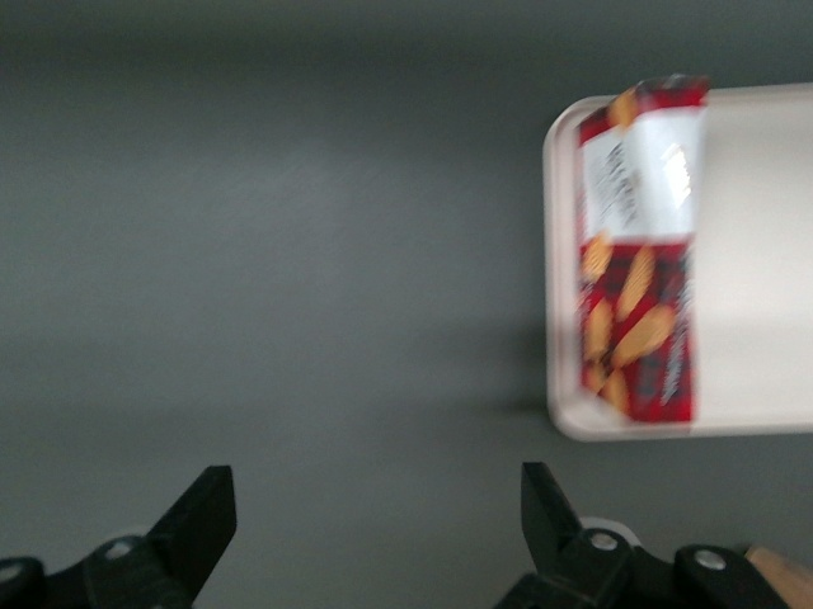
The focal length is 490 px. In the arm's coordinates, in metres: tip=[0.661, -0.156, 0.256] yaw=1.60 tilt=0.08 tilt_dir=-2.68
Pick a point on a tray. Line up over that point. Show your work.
Tray: pixel (755, 225)
Spot straight below the gripper: (403, 346)
Error right in the image ≈ 0.278 m
Error up in the image ≈ 0.096 m
Image right, in the arm's axes = (cos(yaw), sin(yaw)) = (cos(1.60), sin(1.60)) = (-0.029, 1.000)
Image up, in the arm's axes = (-sin(yaw), cos(yaw)) = (-1.000, -0.029)
Move = error right * image right + error up * image up = 0.278 * (-0.029, 1.000) + 0.096 * (-1.000, -0.029) = (-0.104, 0.275) m
New position = tip + move = (0.661, -0.156) + (-0.104, 0.275) = (0.557, 0.119) m
Length of the move = sqrt((-0.104)^2 + 0.275^2) = 0.294 m
Lined up before the move (within 0.02 m)? 0.294 >= 0.02, so no
